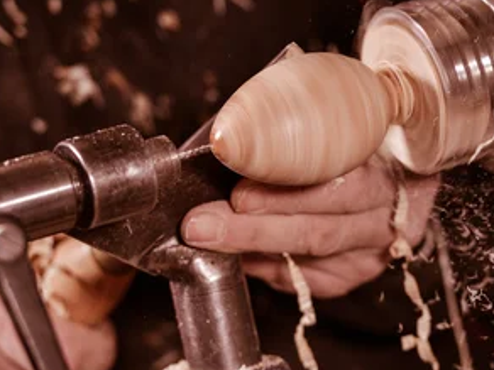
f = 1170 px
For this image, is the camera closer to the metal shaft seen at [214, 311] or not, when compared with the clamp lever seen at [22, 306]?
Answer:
no
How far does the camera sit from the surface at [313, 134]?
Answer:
about 41.8 centimeters
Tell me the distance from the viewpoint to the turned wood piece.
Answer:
about 41.6 centimeters
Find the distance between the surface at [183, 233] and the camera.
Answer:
about 45.4 centimeters
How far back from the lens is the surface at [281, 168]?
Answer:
about 42.3 centimeters
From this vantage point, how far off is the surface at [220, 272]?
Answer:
about 45.1 centimeters
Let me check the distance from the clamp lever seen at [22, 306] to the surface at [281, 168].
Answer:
about 10.8 centimeters
